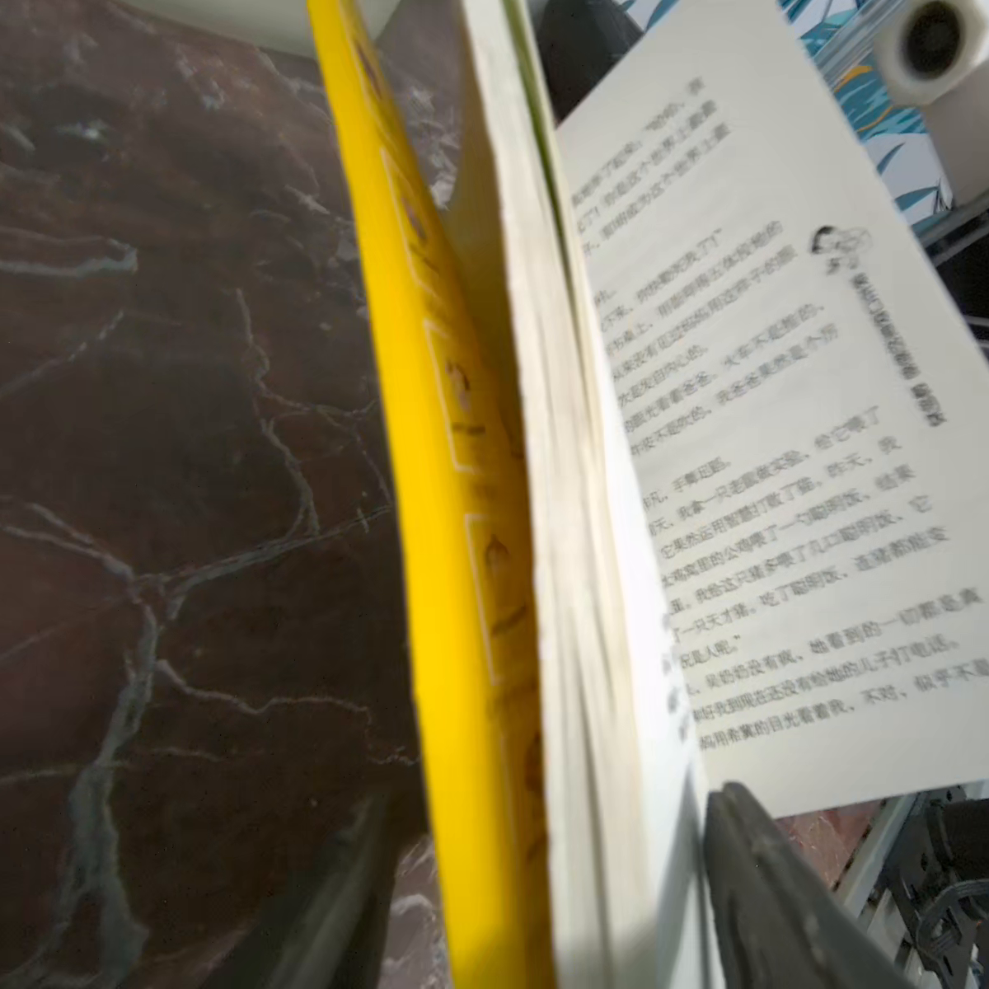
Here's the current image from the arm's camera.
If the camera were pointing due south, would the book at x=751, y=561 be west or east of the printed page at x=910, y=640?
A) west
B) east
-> B
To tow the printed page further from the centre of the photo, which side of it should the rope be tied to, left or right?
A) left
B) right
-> B
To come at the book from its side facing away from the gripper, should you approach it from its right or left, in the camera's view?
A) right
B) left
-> A
